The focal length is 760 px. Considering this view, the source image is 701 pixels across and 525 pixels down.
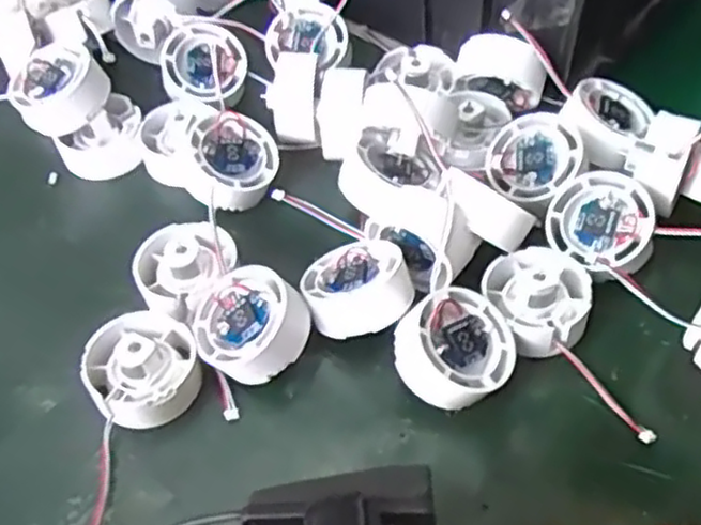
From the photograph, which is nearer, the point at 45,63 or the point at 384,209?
the point at 384,209

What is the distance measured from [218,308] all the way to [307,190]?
0.464 ft

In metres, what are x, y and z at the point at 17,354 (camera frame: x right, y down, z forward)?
(-0.178, 0.050, 0.411)

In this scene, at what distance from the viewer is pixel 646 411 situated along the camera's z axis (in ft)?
1.175

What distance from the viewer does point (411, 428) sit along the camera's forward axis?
14.45 inches

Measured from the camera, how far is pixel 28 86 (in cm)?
47.0

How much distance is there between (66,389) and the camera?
396mm

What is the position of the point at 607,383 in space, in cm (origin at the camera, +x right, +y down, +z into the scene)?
(12.5, 5.9, 36.6)

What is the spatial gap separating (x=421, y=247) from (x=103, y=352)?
0.169 metres

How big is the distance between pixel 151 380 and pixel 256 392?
5.2 centimetres

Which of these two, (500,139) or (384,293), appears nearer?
(384,293)

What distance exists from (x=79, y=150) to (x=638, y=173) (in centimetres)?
33.4

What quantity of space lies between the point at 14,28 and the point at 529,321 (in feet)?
1.301

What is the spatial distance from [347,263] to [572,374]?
0.127 m

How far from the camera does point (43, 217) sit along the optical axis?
47.3 cm

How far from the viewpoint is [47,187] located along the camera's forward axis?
1.598 ft

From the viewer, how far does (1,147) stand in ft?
1.670

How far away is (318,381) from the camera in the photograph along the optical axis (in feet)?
1.278

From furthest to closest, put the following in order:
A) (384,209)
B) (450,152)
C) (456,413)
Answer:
(450,152) > (384,209) > (456,413)

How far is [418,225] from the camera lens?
39.0 cm

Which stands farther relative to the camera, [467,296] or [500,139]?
[500,139]

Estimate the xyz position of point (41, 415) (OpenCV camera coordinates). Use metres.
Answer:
(-0.157, 0.078, 0.386)

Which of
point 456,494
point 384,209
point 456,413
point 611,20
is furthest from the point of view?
point 611,20
